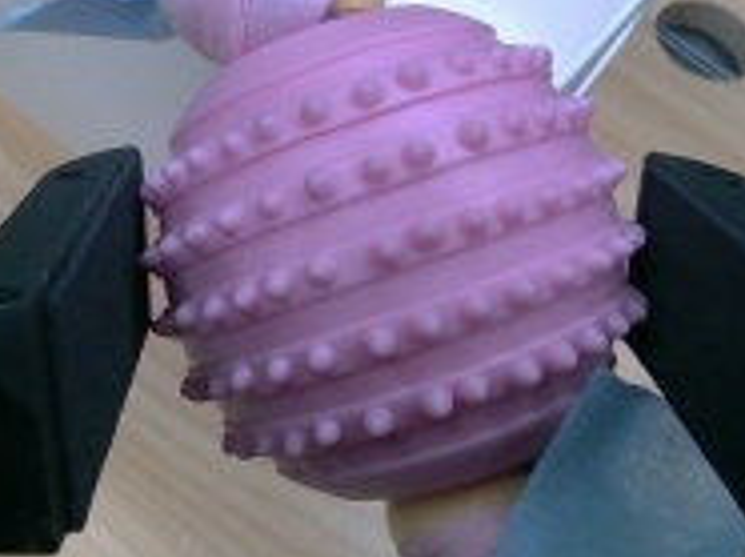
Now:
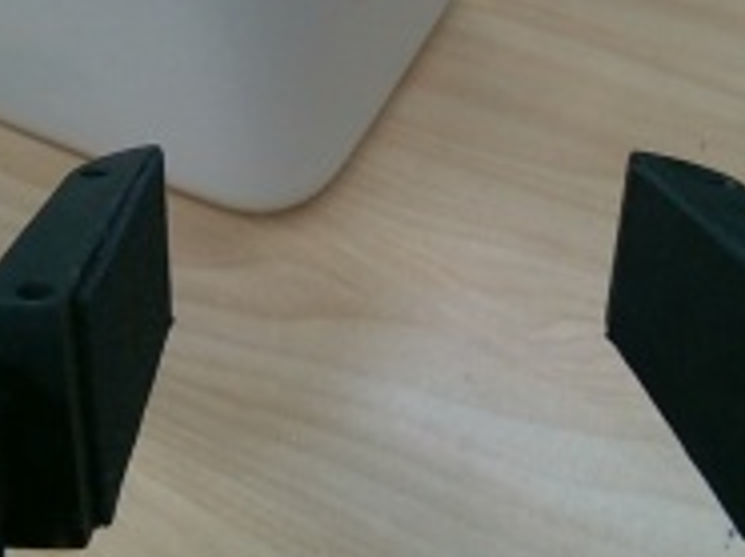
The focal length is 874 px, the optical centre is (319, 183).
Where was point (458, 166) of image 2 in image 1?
hidden
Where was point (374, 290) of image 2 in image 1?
hidden
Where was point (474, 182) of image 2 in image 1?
hidden
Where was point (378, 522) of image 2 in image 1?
out of view
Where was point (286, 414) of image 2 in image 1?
out of view
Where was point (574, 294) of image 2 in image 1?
hidden
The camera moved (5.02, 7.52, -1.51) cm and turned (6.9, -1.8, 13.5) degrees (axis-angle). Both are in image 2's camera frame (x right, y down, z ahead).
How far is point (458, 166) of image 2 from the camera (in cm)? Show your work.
In image 1: hidden, so can't triangulate
Estimated depth ≈ 32.5 cm
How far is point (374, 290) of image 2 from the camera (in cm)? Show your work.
In image 1: hidden, so can't triangulate
Estimated depth ≈ 29.4 cm
